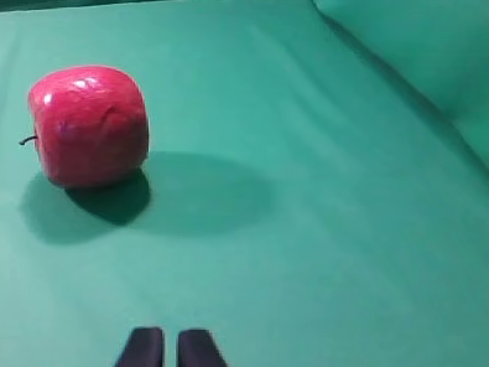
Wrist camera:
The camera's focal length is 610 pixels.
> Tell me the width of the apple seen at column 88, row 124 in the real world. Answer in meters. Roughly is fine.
0.07 meters
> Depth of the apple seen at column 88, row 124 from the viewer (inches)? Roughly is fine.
14 inches
